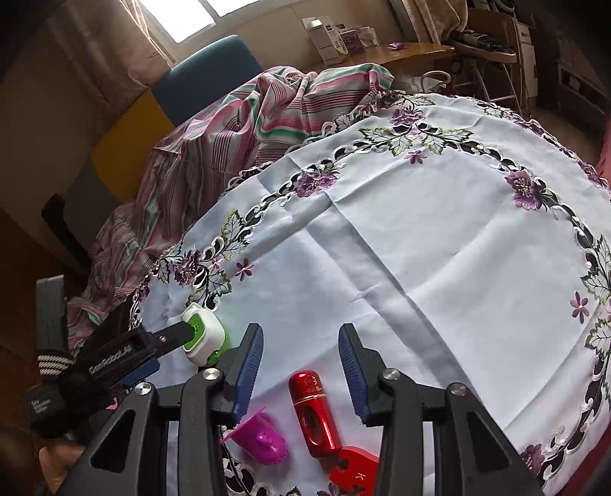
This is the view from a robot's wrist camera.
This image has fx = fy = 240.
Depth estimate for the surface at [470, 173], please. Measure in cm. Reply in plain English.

Depth: 20.9 centimeters.

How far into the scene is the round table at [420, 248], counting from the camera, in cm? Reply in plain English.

Roughly 19.9 centimeters.

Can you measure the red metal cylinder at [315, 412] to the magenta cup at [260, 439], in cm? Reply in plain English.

That's roughly 4.9 centimeters.

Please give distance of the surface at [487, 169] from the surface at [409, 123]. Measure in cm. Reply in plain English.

Looks like 15.9 centimeters.

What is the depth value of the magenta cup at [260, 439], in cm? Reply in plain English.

Depth: 14.1 centimeters.

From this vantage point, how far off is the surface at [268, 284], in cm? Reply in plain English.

Looks like 26.0 centimeters.

